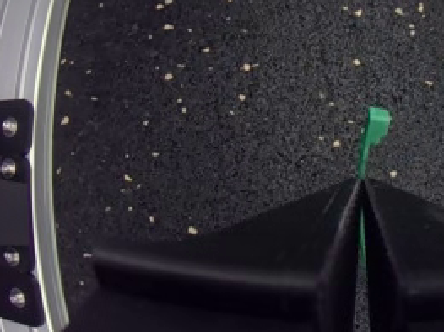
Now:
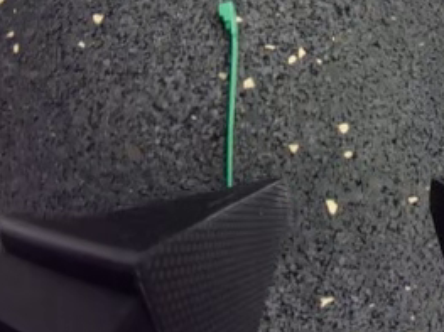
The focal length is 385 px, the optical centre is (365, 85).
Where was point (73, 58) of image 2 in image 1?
[225, 120]
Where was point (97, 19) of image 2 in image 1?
[241, 97]
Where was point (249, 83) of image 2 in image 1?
[336, 143]
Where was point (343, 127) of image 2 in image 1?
[393, 173]
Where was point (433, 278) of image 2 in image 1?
out of view
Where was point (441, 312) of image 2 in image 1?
out of view
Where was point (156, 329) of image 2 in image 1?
on the gripper
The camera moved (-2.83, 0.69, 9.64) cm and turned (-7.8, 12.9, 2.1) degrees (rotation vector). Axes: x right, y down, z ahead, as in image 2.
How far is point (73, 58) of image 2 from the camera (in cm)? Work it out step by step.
In image 1: (225, 120)
Lens distortion: too large to triangulate
Depth: about 11.9 cm
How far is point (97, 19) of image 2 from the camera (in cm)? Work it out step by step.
In image 1: (241, 97)
Lens distortion: too large to triangulate
Depth: about 12.6 cm
